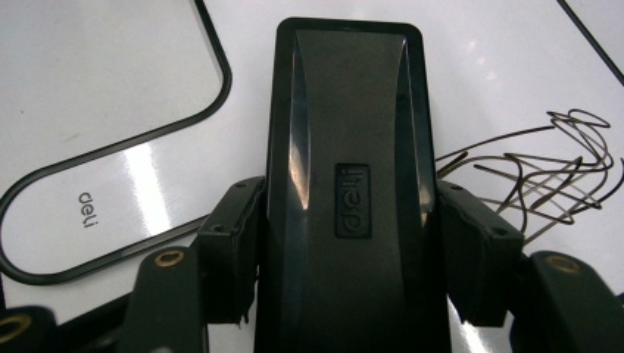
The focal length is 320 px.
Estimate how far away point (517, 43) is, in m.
0.14
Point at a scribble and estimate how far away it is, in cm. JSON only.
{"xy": [545, 169], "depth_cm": 12.7}
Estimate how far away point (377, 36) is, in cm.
9.1
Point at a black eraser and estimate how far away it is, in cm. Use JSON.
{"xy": [346, 183], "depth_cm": 7.9}
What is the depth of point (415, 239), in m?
0.07
